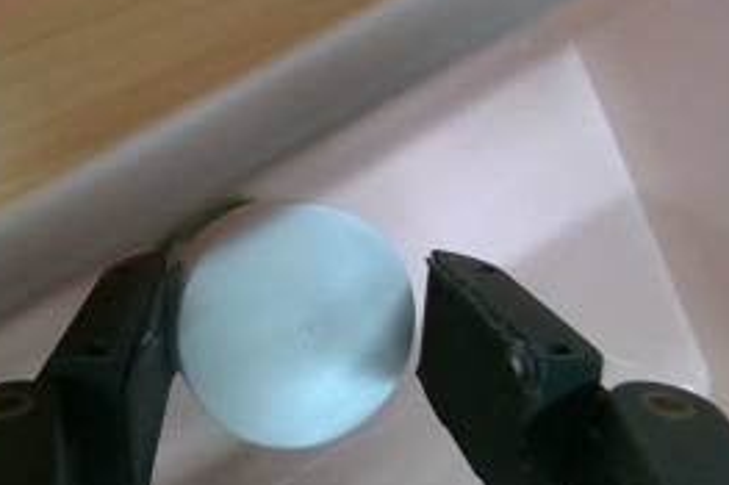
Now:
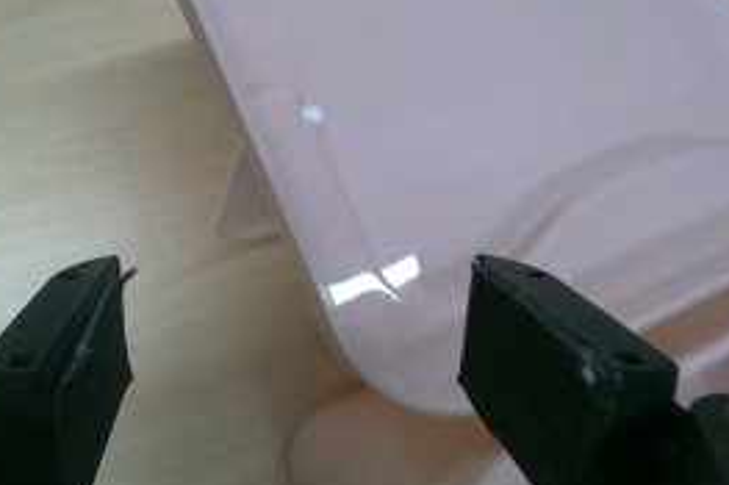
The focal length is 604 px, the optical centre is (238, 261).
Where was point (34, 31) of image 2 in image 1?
out of view
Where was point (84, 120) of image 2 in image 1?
out of view
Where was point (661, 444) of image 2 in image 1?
on the gripper
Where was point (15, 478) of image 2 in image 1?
on the gripper
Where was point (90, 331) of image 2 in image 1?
on the gripper
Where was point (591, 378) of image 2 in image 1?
on the gripper
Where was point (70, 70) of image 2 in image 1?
out of view
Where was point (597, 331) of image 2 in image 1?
on the gripper
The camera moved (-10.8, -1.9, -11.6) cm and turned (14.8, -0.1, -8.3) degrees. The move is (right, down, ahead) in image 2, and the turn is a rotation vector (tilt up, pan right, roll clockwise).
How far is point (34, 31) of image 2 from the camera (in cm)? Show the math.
Same point in image 1: out of view, so can't triangulate
Depth ≈ 23.5 cm
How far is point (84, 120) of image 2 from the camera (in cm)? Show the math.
Same point in image 1: out of view, so can't triangulate
Depth ≈ 23.5 cm
